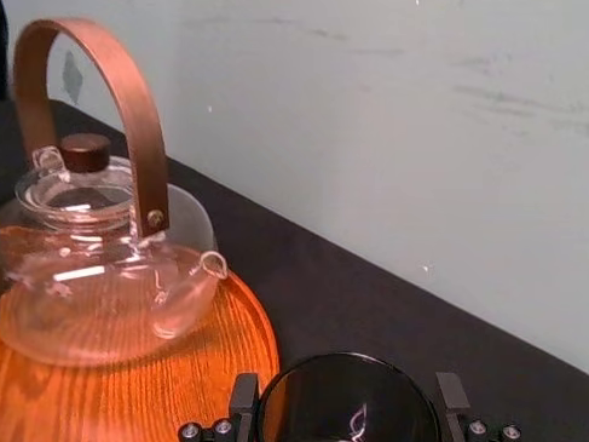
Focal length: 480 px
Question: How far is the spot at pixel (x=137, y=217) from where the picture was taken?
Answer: about 26.0 cm

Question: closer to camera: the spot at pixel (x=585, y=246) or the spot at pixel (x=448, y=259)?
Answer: the spot at pixel (x=585, y=246)

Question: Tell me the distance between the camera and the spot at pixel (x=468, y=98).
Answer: about 33.1 cm

